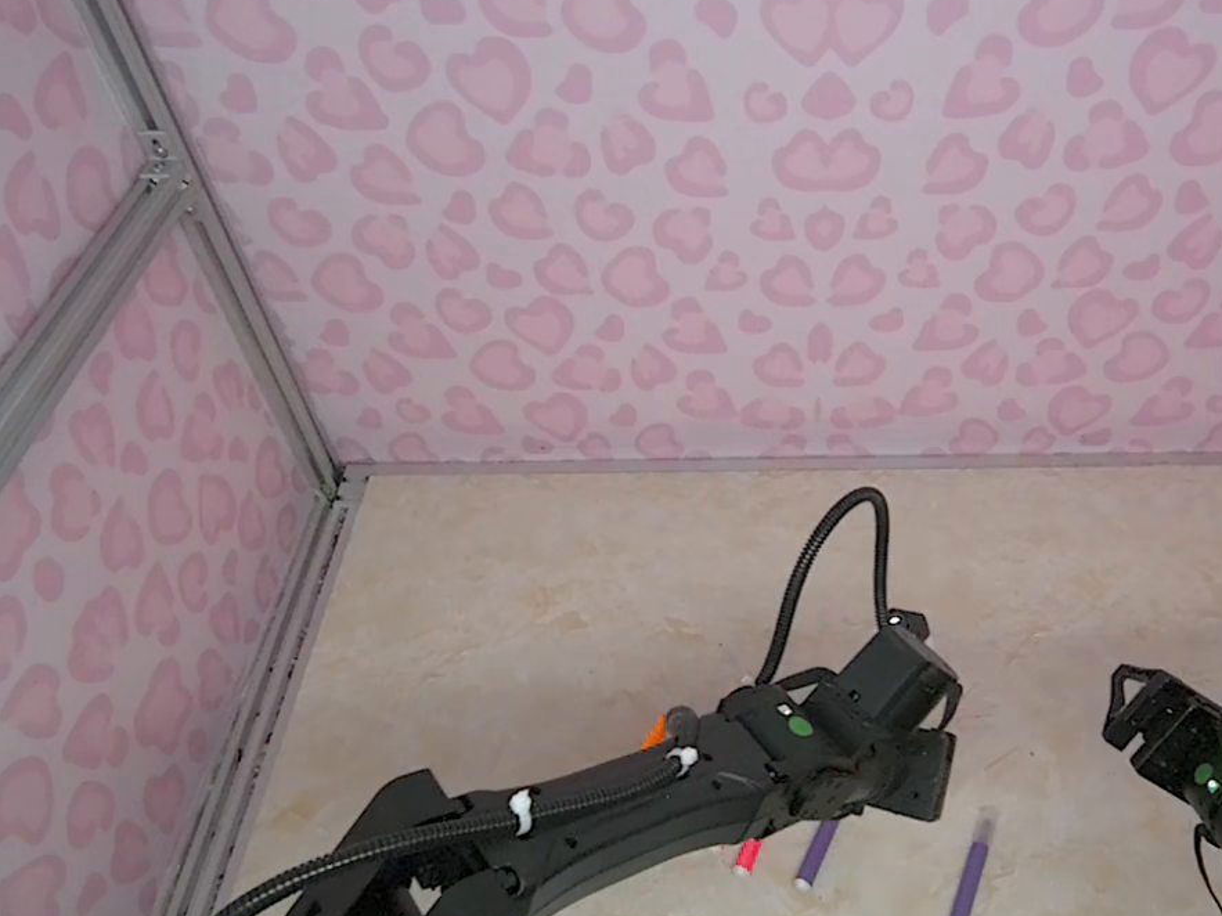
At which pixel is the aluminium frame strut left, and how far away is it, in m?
(158, 184), 0.915 m
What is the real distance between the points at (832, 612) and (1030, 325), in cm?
38.0
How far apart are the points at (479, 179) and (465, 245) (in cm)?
7.7
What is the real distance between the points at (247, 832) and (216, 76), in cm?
67.9
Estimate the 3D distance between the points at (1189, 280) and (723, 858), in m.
0.752
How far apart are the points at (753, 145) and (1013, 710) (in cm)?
60.5
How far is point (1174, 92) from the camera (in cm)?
93.5
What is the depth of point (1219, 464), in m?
1.244
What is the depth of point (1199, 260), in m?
1.065
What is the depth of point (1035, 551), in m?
1.150
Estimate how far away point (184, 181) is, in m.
0.943
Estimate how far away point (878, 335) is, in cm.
112.9
